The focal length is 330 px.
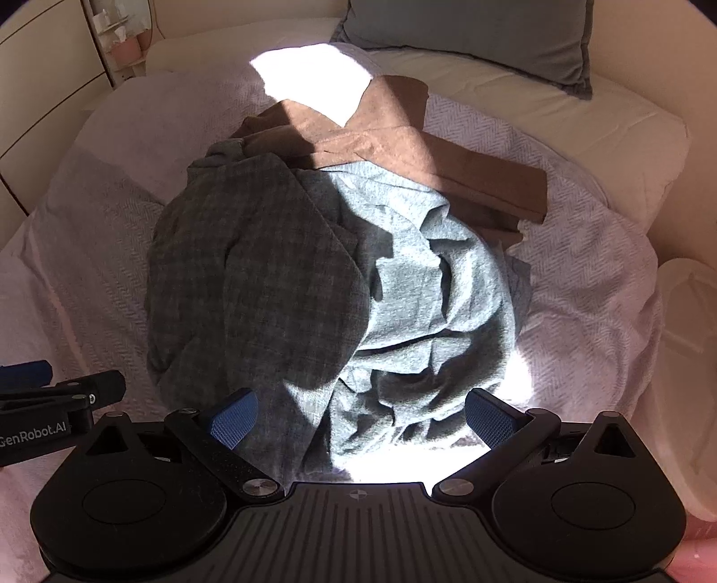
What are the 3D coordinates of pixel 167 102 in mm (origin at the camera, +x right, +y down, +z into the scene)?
(-314, -344, 408)

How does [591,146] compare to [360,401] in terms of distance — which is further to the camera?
[591,146]

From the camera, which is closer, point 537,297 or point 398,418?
point 398,418

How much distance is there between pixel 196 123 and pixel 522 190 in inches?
16.41

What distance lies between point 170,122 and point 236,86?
5.05 inches

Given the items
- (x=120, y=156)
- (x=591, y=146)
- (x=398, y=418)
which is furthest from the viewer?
(x=120, y=156)

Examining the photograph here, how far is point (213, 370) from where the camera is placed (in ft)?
0.80

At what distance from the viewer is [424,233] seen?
0.27 m

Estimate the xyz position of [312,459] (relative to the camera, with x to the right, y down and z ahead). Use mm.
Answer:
(-31, 100, 210)

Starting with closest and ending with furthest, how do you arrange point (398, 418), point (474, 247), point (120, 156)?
point (398, 418) → point (474, 247) → point (120, 156)

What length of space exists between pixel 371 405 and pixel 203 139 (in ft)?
1.26

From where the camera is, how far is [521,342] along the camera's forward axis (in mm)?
246

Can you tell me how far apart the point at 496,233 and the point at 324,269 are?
16.7cm

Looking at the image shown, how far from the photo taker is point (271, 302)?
0.751 feet

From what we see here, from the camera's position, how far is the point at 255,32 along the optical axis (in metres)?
0.51

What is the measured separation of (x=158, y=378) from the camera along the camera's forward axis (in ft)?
0.86

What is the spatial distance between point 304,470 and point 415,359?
0.11m

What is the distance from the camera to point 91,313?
1.376 feet

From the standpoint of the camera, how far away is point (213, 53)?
559 mm

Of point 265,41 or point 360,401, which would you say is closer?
point 360,401

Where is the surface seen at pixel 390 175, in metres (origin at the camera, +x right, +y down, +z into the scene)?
(0.027, -0.116, 0.271)

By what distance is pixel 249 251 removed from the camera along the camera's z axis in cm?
24.1

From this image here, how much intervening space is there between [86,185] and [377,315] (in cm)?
66.9
